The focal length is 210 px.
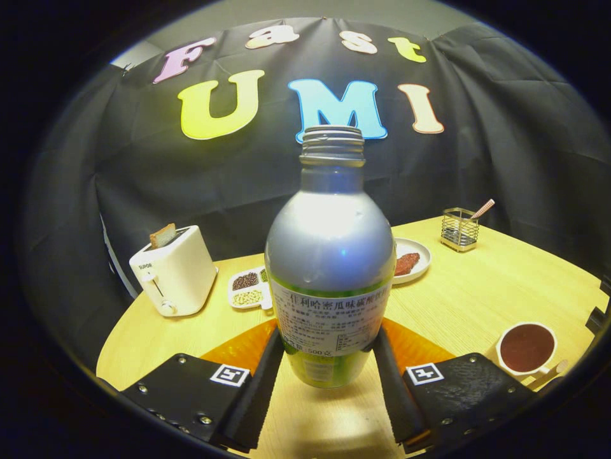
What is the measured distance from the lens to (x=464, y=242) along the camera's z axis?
1.366ft

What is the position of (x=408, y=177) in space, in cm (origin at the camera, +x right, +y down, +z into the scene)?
(39.6, -23.8, 72.0)

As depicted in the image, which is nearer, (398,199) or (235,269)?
(235,269)

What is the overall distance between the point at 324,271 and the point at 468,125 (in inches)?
43.85

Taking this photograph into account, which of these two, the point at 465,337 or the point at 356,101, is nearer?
the point at 465,337

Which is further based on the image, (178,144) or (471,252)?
(178,144)

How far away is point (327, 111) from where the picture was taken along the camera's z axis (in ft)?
2.009

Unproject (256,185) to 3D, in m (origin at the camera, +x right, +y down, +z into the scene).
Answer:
(-0.158, -0.160, 0.636)

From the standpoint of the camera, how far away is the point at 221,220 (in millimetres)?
645

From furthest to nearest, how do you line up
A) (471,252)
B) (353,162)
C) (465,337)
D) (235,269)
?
(235,269) → (471,252) → (465,337) → (353,162)

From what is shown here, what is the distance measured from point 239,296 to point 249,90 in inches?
28.28

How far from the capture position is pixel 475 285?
28.6cm

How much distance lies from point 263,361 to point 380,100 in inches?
34.94

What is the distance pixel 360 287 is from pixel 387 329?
0.064m

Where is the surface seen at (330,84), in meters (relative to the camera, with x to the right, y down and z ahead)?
(0.067, -0.609, 0.581)

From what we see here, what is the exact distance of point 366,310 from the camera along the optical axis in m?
0.084

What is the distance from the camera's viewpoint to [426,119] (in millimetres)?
655

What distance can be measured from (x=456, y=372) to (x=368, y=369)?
0.654ft

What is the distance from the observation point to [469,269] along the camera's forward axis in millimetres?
338

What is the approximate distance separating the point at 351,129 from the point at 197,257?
0.453 m

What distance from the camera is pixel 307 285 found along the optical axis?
7.8 cm

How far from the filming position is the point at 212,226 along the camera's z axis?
2.119ft

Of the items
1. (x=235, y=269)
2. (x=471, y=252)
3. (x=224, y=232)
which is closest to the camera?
(x=471, y=252)
